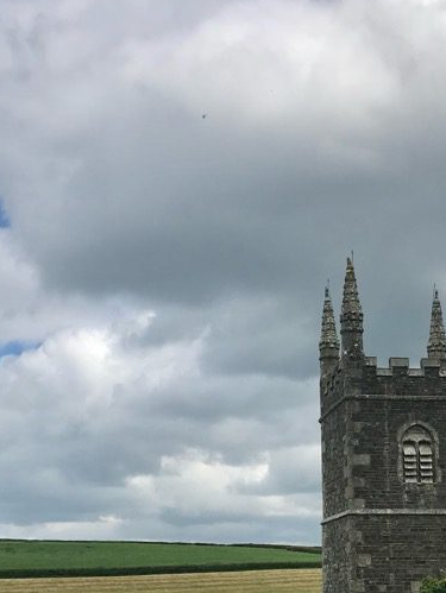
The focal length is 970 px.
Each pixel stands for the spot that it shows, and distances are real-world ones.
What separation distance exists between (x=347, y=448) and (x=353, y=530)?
119 inches

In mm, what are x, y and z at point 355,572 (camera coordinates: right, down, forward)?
(4588, 9592, 32873)

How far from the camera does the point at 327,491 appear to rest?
126 feet

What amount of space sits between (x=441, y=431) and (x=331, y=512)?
5.78 metres

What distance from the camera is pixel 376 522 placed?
3346 cm

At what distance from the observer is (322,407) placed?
39.8 metres

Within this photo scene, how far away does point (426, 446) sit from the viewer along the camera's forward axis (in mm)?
34721

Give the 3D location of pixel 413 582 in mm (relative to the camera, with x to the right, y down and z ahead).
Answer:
(6629, 9975, 32812)

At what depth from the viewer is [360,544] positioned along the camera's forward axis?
3314 cm

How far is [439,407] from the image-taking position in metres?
35.1

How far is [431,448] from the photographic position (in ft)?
114

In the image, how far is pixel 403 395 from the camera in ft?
116

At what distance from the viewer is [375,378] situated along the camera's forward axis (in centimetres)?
3538

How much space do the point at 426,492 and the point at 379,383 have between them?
4.30 m

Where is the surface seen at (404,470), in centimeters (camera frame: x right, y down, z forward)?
(654, 625, 3433)
